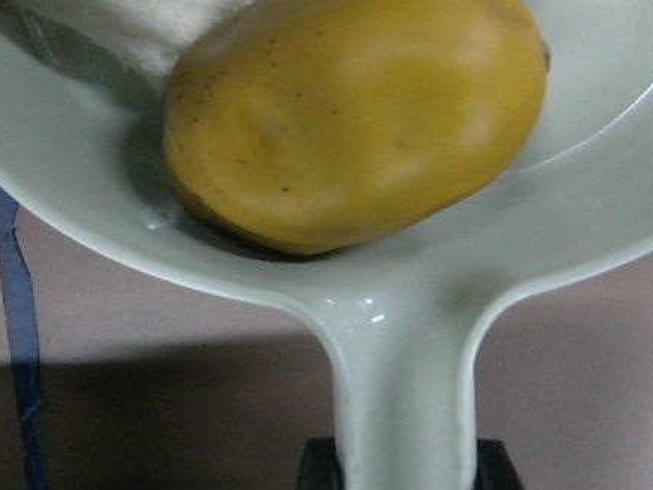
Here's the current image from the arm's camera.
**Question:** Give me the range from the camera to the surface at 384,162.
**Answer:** About 6.0 in

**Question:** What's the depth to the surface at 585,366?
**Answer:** About 9.7 in

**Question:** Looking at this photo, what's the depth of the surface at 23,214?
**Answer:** About 9.0 in

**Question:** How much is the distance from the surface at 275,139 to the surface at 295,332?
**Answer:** About 4.0 in

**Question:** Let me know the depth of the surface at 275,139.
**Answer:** About 6.2 in

